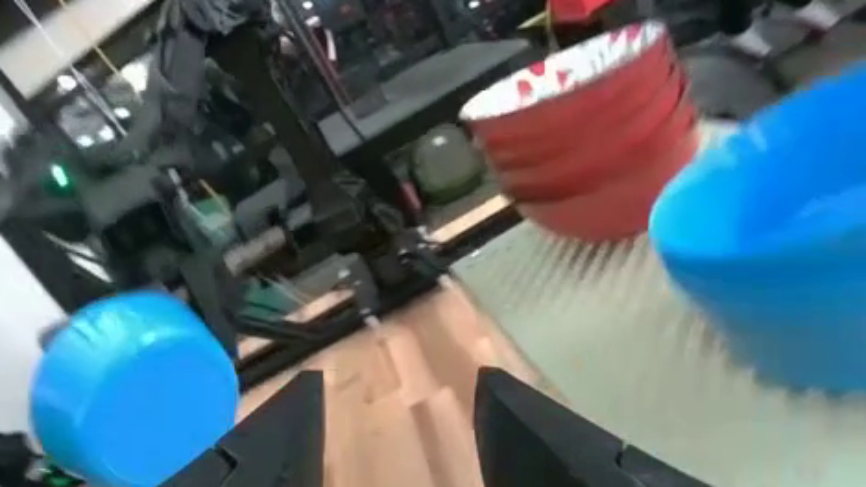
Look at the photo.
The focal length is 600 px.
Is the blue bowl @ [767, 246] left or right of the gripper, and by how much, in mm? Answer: Right 113 mm
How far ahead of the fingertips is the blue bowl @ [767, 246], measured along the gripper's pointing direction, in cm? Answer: 7.4 cm
